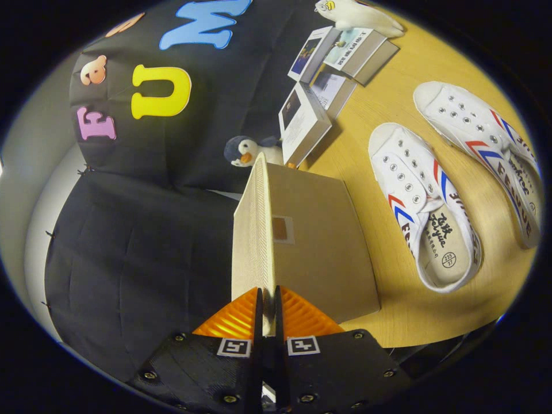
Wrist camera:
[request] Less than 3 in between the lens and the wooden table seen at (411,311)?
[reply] no
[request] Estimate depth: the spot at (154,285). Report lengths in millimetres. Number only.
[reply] 672
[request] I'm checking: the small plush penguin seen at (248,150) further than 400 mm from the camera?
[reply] yes
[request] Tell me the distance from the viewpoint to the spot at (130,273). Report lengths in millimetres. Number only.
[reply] 643
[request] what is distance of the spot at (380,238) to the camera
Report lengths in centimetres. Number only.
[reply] 25.3
